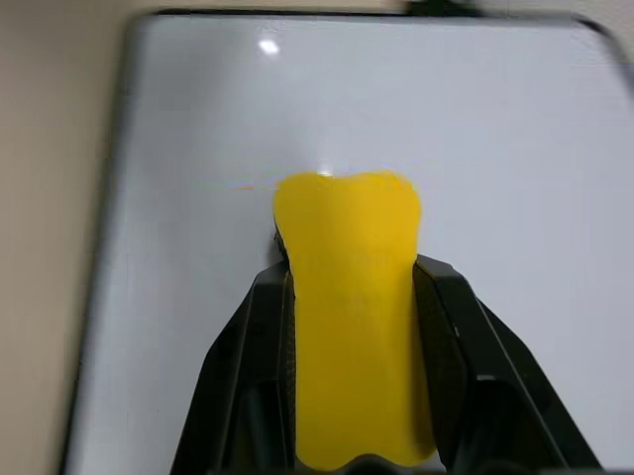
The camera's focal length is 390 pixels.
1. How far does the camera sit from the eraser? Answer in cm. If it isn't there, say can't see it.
8.9 cm.
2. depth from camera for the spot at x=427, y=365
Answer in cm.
8.2 cm.
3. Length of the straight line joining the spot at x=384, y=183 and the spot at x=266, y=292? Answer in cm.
4.4 cm.
